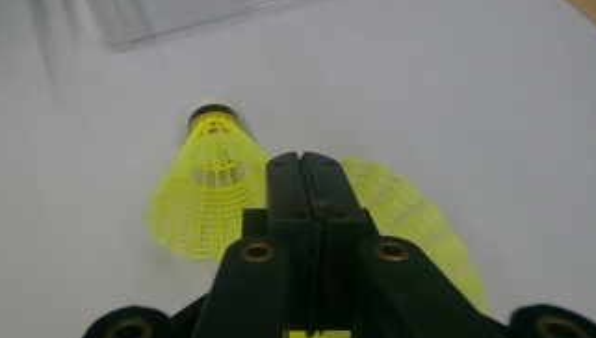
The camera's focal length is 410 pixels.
Estimate the camera's range to the yellow shuttlecock near [420, 223]. Measure in meters.
0.207 m

which one is more distant pixel [390, 179] or pixel [194, 283]
Pixel [390, 179]

is the camera less than 0.45 m away from pixel [145, 82]
True or false?
True

Ranking pixel [225, 329] and pixel [90, 216] by distance from the camera, which comes out farther?
Pixel [90, 216]

I'm wondering how far the yellow shuttlecock near [420, 223] is from pixel [390, 179]. Measure in meters.
0.027 m

the camera and pixel [383, 169] more than 0.4 m apart? True or false?
False

quick q: pixel [437, 231] under 0.083 m from the cam? True or false?
False

